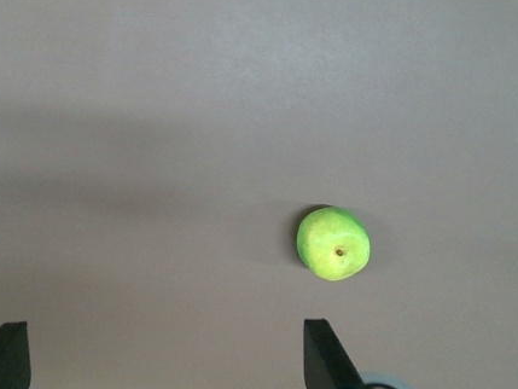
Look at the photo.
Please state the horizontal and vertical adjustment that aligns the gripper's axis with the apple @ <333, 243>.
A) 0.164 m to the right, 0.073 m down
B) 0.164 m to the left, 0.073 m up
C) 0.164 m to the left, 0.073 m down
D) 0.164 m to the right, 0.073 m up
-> A
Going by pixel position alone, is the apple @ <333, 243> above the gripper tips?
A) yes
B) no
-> A
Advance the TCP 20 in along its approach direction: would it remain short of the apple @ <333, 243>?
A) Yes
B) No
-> B
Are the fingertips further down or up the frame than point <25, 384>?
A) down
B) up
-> B
